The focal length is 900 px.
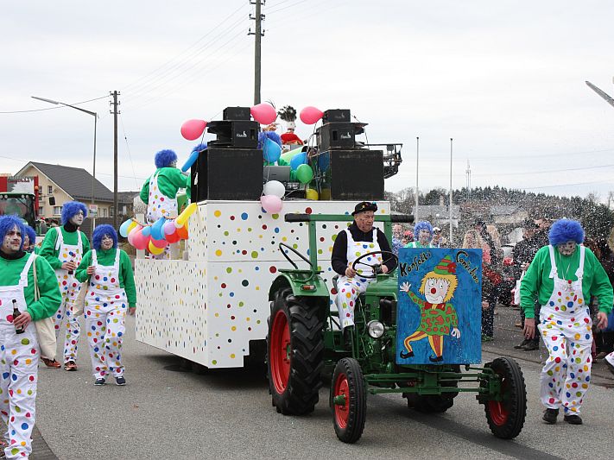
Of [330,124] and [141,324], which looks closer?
[330,124]

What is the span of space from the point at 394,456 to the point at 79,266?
5.80 meters

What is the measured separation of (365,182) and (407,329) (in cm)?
383

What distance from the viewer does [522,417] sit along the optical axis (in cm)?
736

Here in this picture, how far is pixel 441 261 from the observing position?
7484 millimetres

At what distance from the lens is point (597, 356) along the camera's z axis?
13.2 m

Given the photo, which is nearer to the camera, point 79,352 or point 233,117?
point 233,117

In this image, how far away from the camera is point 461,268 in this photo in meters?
7.52

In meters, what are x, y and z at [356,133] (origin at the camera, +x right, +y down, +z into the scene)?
(0.61, -1.20, 11.22)

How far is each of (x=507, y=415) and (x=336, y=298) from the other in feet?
6.51

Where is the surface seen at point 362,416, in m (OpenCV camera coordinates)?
(0.45, 1.51, 7.29)

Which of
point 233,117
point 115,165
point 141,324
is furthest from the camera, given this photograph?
point 115,165

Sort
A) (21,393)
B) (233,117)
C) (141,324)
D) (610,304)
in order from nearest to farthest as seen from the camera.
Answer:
(21,393)
(610,304)
(233,117)
(141,324)

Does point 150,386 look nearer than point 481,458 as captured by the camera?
No

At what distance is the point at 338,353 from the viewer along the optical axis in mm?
8728

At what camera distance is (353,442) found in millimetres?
7443

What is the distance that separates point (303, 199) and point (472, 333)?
381 centimetres

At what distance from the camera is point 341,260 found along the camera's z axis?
8.64m

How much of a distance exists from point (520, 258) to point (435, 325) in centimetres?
832

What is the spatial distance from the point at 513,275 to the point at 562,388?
33.8 ft

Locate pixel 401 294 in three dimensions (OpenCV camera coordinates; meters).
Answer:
(0.77, 0.53, 7.41)

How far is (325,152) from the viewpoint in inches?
440

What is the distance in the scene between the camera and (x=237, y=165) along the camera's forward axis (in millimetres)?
10411
